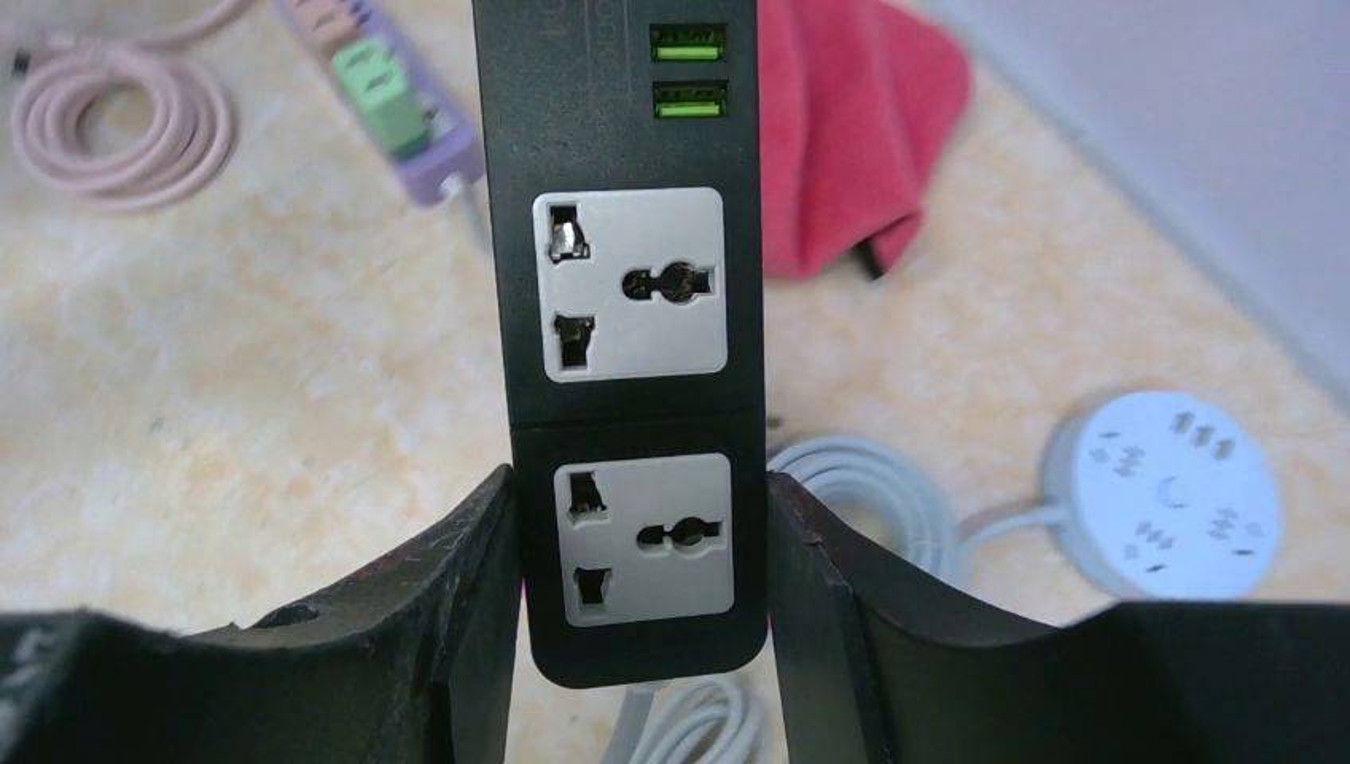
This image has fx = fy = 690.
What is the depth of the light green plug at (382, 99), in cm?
34.5
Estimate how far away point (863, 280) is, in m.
0.41
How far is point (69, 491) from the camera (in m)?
0.35
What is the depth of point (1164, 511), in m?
0.34
